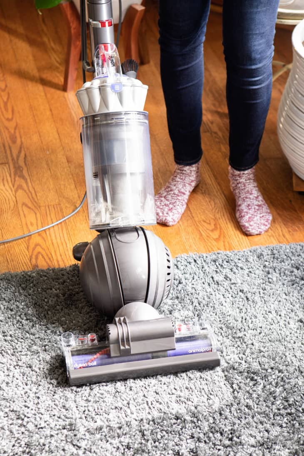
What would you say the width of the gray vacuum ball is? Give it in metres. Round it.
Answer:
0.2
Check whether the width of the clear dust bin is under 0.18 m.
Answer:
Yes.
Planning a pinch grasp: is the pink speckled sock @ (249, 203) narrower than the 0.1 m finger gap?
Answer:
Yes.
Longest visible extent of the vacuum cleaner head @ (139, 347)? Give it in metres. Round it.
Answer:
0.3
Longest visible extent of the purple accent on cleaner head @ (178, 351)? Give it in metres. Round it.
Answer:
0.3
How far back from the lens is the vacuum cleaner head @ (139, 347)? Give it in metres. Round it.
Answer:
1.5
